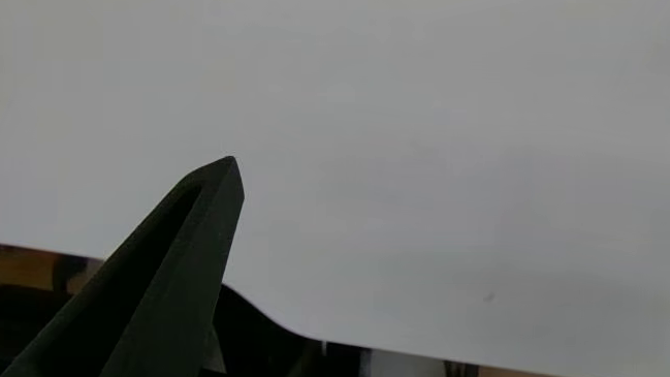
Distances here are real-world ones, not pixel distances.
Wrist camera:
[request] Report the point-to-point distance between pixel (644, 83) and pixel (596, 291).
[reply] approx. 3.9 in
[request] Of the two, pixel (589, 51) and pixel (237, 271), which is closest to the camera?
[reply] pixel (589, 51)
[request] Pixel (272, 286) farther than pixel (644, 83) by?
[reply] approx. 2.3 in
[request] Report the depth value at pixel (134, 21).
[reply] approx. 13.2 in
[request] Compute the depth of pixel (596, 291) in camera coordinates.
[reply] approx. 11.9 in
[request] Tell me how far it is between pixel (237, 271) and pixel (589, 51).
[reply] approx. 7.8 in
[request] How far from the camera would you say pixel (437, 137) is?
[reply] approx. 12.1 in
